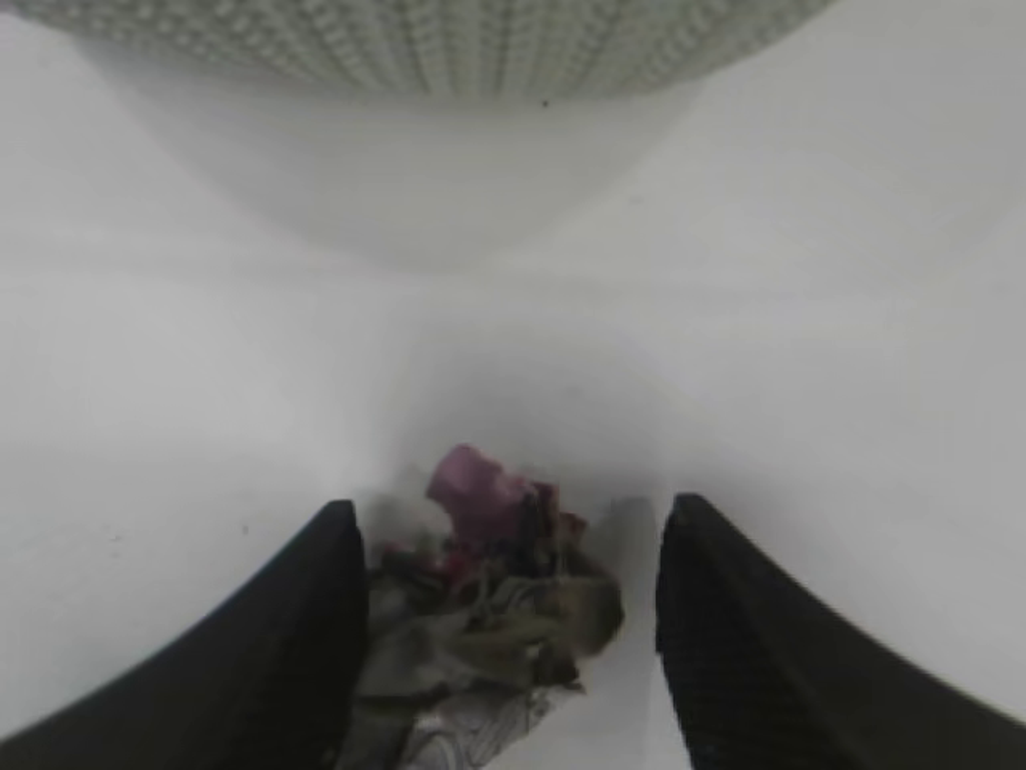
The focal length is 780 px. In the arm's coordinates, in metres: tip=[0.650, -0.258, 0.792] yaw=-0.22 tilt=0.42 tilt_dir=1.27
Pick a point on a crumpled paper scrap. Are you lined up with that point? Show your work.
Crumpled paper scrap: at (480, 618)
Spot straight below the gripper: (508, 518)
Error right in the picture ≈ -0.004 m
Error up in the picture ≈ -0.012 m
Picture right, in the arm's axes = (cos(yaw), sin(yaw)) = (cos(-0.22), sin(-0.22)) = (0.976, -0.218)
Picture up, in the arm's axes = (-sin(yaw), cos(yaw)) = (0.218, 0.976)
Move = error right × picture right + error up × picture up = -0.004 × (0.976, -0.218) + (-0.012) × (0.218, 0.976) = (-0.007, -0.011) m
New position = tip + move = (0.650, -0.258) + (-0.007, -0.011) = (0.643, -0.269) m
Distance to move = √((-0.007)² + (-0.011)²) = 0.013 m
Lined up (within 0.02 m)? 0.013 < 0.02, so yes
